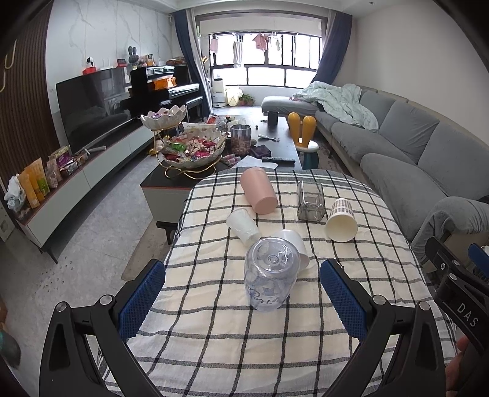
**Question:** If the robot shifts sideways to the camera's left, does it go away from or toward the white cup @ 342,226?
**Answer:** Away from

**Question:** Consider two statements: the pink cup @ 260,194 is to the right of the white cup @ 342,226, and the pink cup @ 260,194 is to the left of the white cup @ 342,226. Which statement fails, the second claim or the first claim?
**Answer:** The first claim

